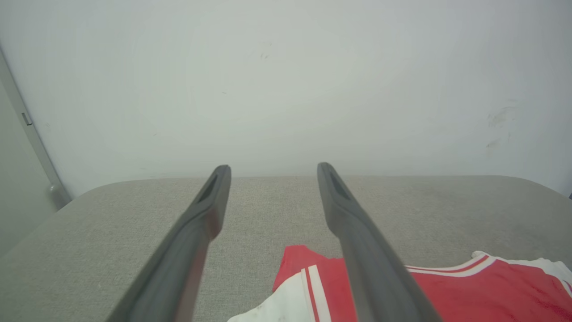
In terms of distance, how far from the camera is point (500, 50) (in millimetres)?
579

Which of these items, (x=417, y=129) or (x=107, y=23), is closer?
(x=107, y=23)

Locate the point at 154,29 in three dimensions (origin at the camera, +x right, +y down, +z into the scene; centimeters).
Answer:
(-31.0, -29.8, 51.2)

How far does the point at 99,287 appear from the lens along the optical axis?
0.823ft

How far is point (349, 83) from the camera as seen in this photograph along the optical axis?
593 mm

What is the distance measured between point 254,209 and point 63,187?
718mm

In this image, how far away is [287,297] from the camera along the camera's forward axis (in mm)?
216

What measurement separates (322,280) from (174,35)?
1.956 feet

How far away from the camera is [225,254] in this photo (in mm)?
297

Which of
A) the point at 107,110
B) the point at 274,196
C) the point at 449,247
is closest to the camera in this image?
the point at 449,247

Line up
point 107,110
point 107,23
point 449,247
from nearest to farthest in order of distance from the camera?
1. point 449,247
2. point 107,23
3. point 107,110

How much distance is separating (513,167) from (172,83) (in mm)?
1160

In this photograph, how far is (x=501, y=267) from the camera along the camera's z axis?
0.788ft

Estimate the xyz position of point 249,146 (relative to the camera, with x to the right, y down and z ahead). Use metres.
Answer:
(-0.103, -0.022, 0.650)

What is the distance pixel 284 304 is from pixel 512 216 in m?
0.454

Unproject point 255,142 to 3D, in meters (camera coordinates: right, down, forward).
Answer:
(-0.084, -0.033, 0.648)

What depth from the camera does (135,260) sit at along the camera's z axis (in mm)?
288

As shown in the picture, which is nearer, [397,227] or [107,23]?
[397,227]

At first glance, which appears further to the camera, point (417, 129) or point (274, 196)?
point (417, 129)

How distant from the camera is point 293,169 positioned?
0.691 metres

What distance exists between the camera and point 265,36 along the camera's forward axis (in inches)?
21.04

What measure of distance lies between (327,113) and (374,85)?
0.147 m

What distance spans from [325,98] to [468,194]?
0.396 metres
